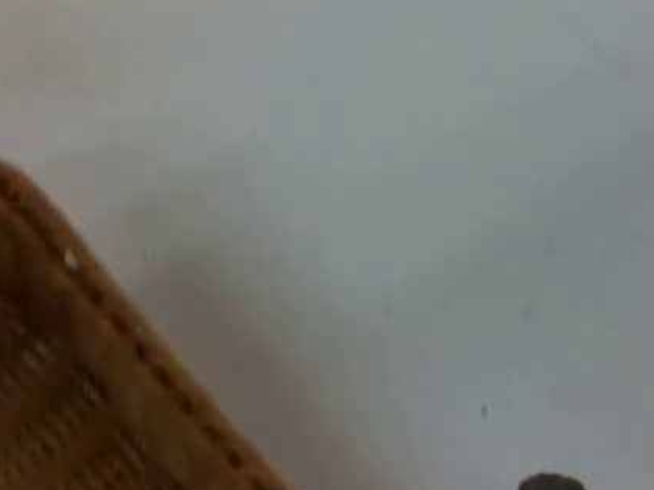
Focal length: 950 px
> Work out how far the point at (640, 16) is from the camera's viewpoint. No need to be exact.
Roughly 0.48 m from the viewpoint.
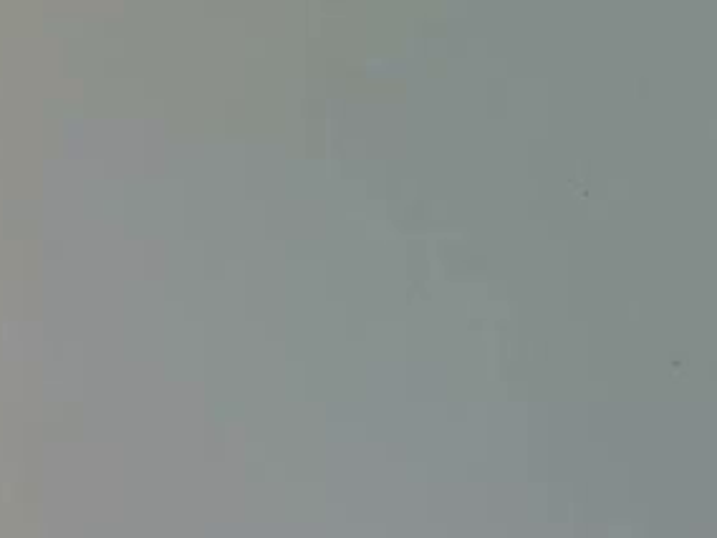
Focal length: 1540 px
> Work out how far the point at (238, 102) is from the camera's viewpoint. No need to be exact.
Roughly 0.59 m from the viewpoint.
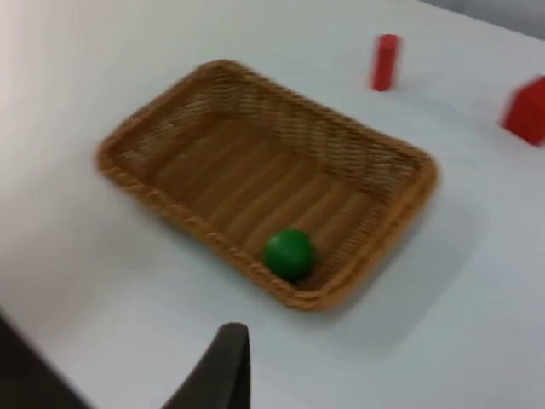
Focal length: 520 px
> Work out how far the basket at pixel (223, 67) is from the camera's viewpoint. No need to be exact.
Roughly 0.58 m from the viewpoint.
